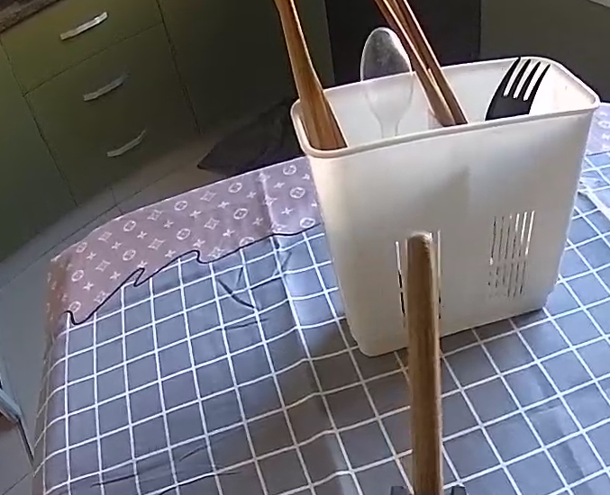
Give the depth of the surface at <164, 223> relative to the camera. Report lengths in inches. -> 19.6 in
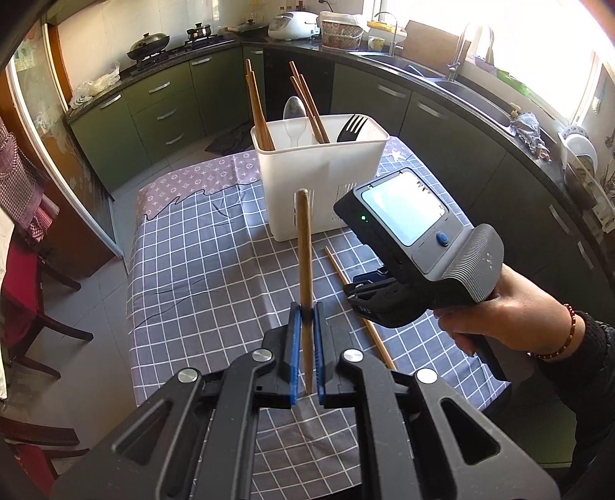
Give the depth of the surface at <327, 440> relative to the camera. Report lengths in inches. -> 8.0 in
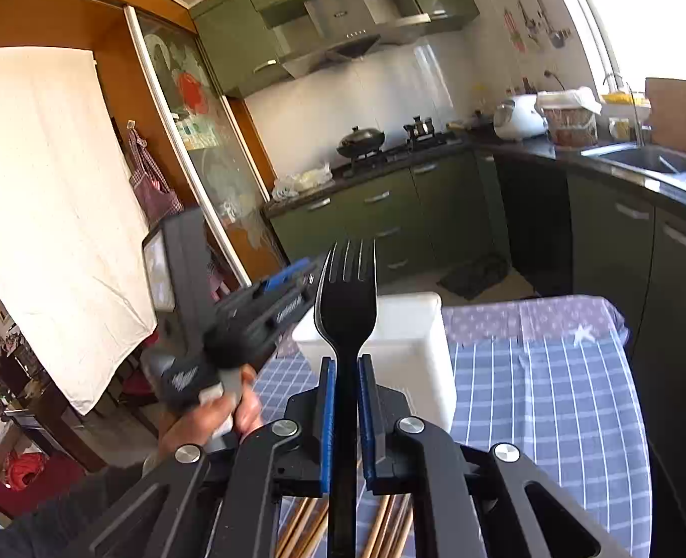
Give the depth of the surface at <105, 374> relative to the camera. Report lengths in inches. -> 30.9 in
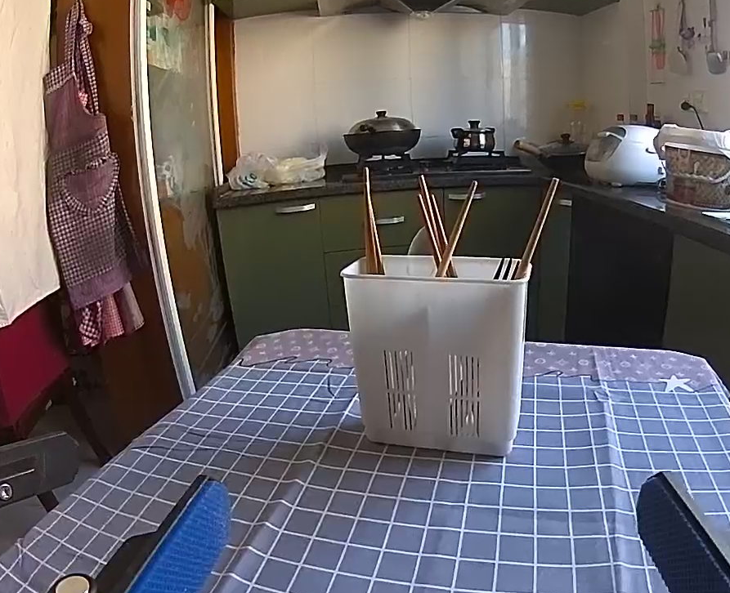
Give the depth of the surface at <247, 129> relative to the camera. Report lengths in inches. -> 89.8 in
